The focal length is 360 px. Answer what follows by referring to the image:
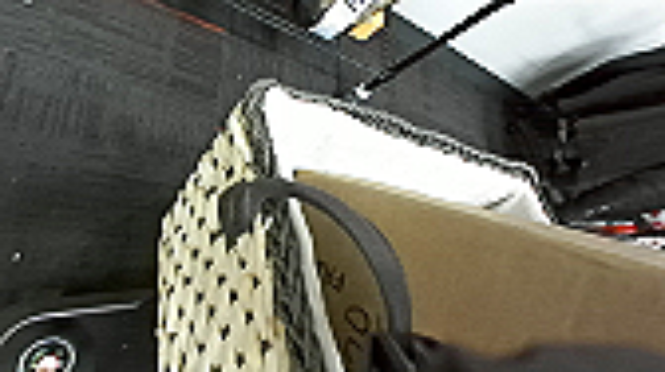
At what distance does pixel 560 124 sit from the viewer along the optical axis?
2.20m

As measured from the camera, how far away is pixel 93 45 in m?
0.79

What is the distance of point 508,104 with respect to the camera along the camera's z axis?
2.01 m

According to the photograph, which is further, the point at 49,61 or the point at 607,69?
the point at 607,69

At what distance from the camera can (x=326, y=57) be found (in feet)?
4.01

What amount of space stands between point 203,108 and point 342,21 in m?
0.41

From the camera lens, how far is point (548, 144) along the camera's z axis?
217.5 centimetres

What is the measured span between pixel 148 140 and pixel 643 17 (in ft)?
6.11

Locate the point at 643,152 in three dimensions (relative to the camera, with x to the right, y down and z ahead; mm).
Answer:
(1091, -150, 1219)

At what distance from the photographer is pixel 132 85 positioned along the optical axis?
2.693 ft

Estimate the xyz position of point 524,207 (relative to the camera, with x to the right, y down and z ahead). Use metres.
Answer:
(0.234, 0.014, 0.422)

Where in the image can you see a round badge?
[45,350]

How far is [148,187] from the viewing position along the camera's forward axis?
79.4 cm

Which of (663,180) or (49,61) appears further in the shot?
(663,180)

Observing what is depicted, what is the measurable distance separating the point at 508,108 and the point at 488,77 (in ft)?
1.08

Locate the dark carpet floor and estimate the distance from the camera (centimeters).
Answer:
(100, 148), 75.3 centimeters

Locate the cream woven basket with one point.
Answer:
[211,286]

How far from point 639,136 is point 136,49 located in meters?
1.61

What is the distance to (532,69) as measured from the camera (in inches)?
67.55

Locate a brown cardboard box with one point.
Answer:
(496,279)

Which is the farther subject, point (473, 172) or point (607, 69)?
point (607, 69)
